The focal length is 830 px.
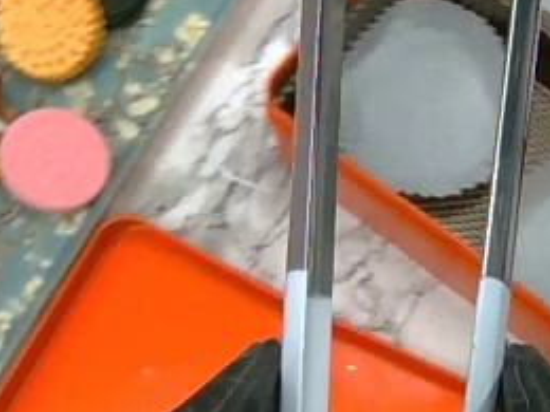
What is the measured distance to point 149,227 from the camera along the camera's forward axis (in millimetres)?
371

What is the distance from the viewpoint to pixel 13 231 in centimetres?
38.6

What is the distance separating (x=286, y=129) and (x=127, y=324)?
111 millimetres

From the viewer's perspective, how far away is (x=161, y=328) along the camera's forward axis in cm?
36.9

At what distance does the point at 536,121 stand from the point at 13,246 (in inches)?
9.30

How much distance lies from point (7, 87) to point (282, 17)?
12.8 cm

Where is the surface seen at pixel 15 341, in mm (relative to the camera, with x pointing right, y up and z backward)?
(-107, -58, -372)

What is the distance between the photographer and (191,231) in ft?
1.255

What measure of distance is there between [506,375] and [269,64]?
293mm

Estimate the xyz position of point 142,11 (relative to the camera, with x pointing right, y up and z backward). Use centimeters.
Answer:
(-5.9, 9.0, -41.0)

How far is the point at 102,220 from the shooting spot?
0.387 m

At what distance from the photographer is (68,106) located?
400 mm

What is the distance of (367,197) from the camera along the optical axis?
0.331m

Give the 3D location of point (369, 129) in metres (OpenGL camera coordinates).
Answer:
(0.043, 0.034, -0.376)

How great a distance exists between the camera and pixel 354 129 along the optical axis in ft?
1.232

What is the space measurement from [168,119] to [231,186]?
43mm

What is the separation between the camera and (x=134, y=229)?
38.0 cm

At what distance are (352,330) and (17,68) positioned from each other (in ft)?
0.619
